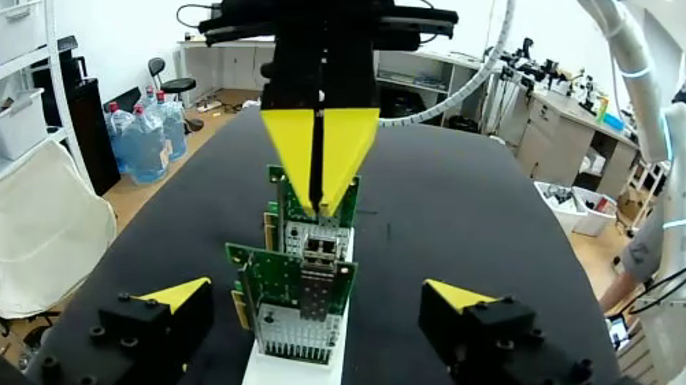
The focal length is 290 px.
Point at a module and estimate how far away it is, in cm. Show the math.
Pixel: (300, 303)
Edges: (228, 253), (355, 273)
Apparent size = √((355 − 228)² + (273 − 253)²) = 129 px
Physical size ≈ 6.5 cm
Distance from the camera = focal length × physical size ÷ apparent size = 290 × 6.5 ÷ 129 = 14.6 cm
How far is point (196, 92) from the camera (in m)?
2.91
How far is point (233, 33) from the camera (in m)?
0.14
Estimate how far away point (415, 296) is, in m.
0.28
